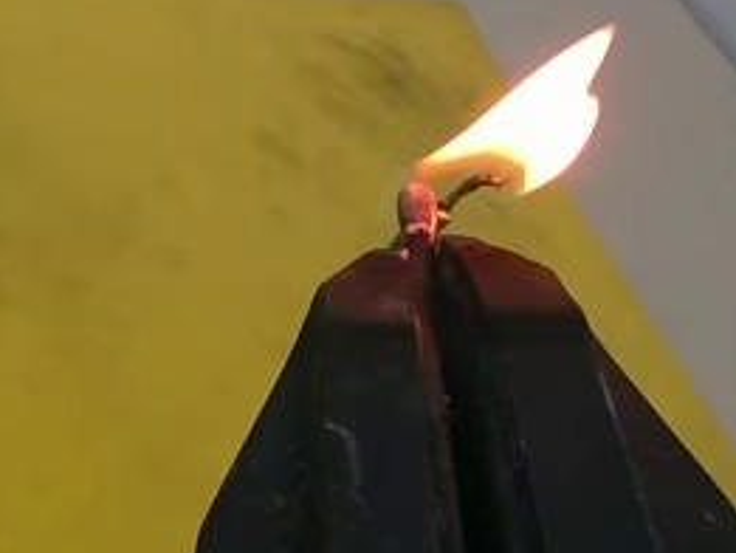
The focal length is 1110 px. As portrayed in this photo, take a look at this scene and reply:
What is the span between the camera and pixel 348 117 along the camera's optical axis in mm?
428

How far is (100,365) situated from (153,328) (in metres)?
0.022

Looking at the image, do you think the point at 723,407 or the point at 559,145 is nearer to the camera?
the point at 559,145

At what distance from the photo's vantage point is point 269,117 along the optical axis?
40.3 cm

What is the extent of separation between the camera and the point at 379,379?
0.074 m

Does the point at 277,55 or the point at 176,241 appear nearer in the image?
the point at 176,241

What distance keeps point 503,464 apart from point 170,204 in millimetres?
287

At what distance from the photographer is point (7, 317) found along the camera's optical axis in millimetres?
288

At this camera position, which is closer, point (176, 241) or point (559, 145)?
point (559, 145)

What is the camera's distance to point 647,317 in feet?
1.439

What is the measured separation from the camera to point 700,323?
0.476m

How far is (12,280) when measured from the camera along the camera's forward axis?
0.297 meters

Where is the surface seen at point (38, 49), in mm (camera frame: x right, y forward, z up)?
(-112, 363, 77)

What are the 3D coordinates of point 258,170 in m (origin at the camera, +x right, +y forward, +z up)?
(-0.038, 0.379, 0.037)

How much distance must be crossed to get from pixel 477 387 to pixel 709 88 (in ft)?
2.032

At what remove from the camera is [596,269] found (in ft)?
1.461

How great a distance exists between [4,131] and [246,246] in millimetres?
83
